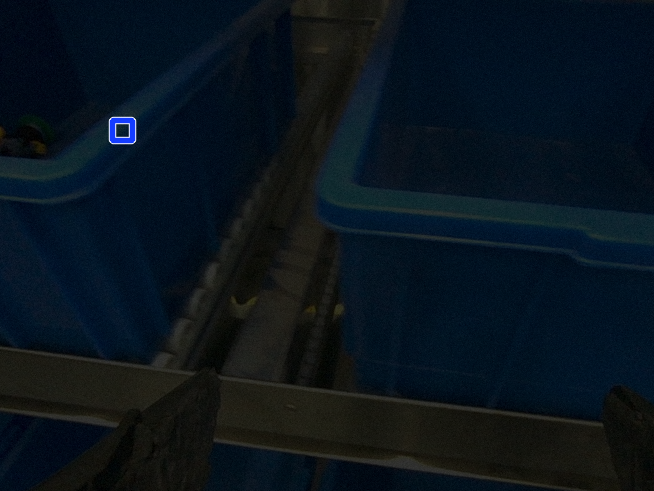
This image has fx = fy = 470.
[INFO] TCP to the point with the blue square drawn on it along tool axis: 19 cm
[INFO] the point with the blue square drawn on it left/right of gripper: left
